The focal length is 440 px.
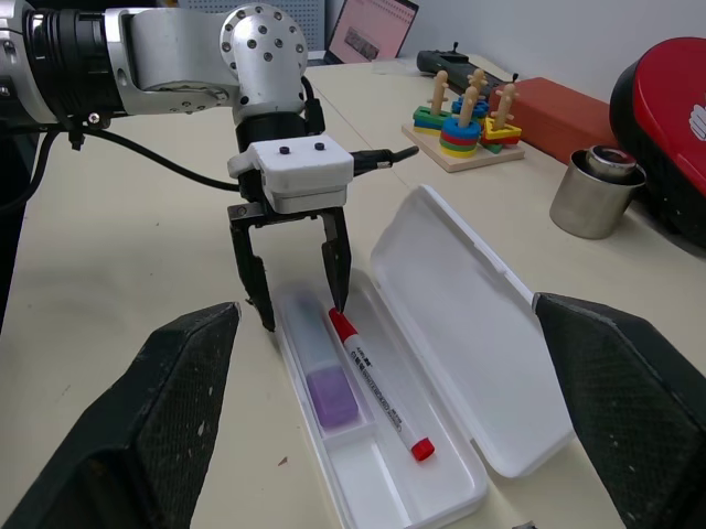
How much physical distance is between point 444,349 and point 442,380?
21 millimetres

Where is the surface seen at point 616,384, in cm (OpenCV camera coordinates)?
(4.5, 1.9, 7.2)

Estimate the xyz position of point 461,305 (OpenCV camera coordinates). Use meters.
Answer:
(0.076, 0.026, 0.292)

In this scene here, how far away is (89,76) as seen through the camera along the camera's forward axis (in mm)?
249

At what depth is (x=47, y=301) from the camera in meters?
0.350

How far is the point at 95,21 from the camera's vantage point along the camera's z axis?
245mm

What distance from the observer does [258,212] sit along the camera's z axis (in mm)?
282

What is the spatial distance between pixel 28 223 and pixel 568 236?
0.555 meters

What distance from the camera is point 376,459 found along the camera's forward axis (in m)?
0.266

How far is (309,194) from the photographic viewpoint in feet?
0.803

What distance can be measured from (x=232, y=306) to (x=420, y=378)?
0.233 m

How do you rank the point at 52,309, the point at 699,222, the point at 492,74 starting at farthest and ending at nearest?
the point at 492,74 → the point at 699,222 → the point at 52,309

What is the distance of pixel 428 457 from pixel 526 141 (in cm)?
51.7

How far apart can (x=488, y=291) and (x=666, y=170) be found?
314 mm

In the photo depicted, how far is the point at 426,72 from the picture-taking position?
2.648 ft

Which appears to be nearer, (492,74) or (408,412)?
(408,412)

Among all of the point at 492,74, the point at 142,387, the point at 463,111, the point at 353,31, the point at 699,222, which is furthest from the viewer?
the point at 353,31

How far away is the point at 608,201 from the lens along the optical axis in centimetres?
42.8

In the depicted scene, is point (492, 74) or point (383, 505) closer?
point (383, 505)

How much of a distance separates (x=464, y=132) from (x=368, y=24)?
2.263 ft

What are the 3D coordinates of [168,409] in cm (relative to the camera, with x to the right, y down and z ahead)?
(-2.7, 2.1, 6.5)

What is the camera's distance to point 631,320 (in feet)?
0.246

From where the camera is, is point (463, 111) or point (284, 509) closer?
point (284, 509)
